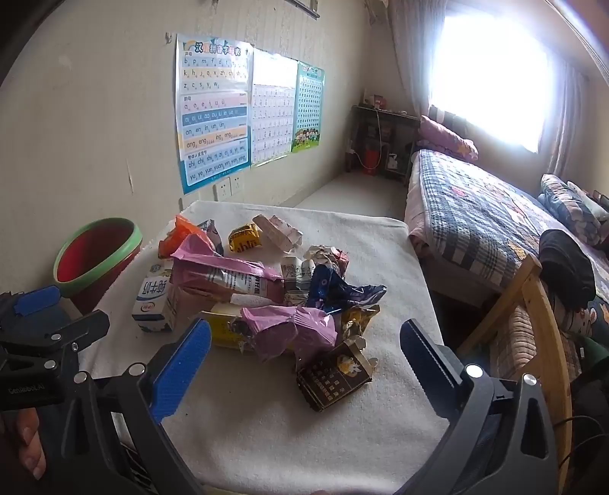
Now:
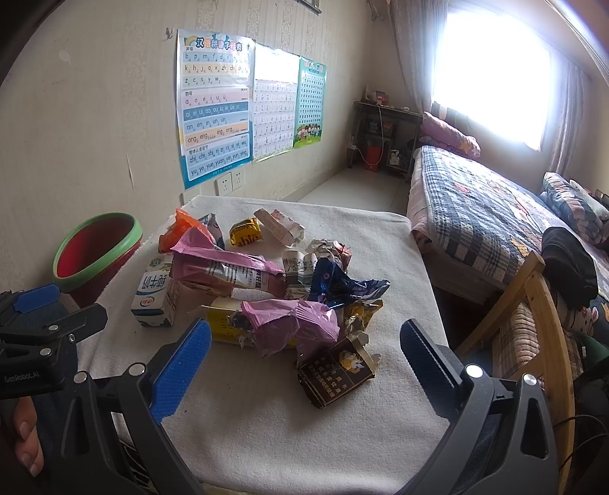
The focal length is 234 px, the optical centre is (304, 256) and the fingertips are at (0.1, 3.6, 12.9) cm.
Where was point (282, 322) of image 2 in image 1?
[281, 328]
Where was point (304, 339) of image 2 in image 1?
[302, 344]
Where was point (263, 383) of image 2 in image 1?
[263, 387]
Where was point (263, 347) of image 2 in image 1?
[262, 351]
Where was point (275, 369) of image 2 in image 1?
[274, 374]
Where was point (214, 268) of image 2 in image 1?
[214, 274]
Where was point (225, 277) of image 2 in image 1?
[224, 283]
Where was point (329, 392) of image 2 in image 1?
[327, 395]
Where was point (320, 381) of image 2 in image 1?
[318, 385]
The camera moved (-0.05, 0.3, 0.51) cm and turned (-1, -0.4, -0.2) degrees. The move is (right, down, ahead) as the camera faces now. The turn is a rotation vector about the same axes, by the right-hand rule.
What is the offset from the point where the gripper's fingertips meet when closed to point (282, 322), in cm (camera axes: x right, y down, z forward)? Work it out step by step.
Same point in image 1: (281, 328)
Lens distortion: small
Without the rotation = (281, 328) rotated by (1, 0.4, 0.2) degrees = (283, 323)
Shift in x = 283 - 282 = 1 px, too small to triangulate
Estimated depth: about 15.3 cm
Right of the camera: about -1.5 cm
Down from the camera: about 4.5 cm
From the fingertips = (right, down, depth) - fingertips = (-1.5, 4.5, 15.3) - (0.1, 3.6, 12.9) = (-1.6, 0.9, 2.4) cm
If I closed now, would that point be between the fingertips? no
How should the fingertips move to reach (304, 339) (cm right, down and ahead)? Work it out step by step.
Same point in image 1: (302, 344)
Lens distortion: small
Without the rotation = (302, 344) rotated by (1, 0.4, 0.2) degrees = (303, 339)
Shift in x = 303 - 304 = -1 px, too small to triangulate
Estimated depth: about 18.4 cm
Right of the camera: about -0.1 cm
Down from the camera: about 6.8 cm
From the fingertips = (right, down, depth) - fingertips = (-0.1, 6.8, 18.4) - (0.1, 3.6, 12.9) = (-0.2, 3.2, 5.5) cm
If I closed now, would that point be between the fingertips? no
